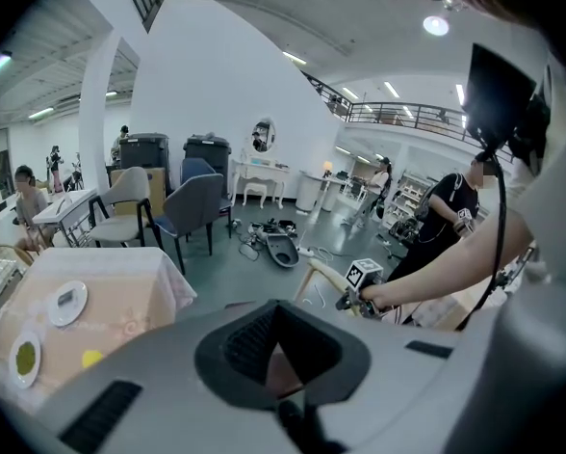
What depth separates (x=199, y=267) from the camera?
1.155 metres

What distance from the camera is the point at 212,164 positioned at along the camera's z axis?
160.8cm

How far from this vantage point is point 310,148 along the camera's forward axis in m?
2.834

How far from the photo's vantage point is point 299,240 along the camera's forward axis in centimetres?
198.3

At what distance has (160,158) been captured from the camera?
1.345 m

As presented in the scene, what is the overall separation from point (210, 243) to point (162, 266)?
93.7cm

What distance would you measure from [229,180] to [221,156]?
0.748 m

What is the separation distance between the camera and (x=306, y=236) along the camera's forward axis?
2123 mm

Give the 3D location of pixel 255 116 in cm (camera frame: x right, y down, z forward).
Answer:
(-44.7, -188.0, 209.7)

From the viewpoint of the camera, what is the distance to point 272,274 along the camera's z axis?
4.345 feet

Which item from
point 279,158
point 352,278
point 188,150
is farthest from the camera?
point 279,158

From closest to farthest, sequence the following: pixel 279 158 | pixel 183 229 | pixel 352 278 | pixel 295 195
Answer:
pixel 352 278, pixel 183 229, pixel 279 158, pixel 295 195

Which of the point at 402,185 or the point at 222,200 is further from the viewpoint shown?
the point at 402,185

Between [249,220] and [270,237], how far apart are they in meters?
0.646

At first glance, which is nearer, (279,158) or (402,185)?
(279,158)

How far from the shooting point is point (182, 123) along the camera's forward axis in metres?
1.659

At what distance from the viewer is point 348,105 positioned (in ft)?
13.565

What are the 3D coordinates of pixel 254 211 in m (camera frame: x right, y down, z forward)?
(-0.477, -0.261, 2.402)

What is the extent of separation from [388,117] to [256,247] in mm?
5520

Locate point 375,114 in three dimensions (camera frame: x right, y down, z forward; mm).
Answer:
(3088, -3723, 3668)

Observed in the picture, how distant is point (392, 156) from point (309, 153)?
357.4 centimetres

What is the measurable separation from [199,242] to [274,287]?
926 millimetres

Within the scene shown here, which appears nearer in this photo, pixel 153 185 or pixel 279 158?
pixel 153 185
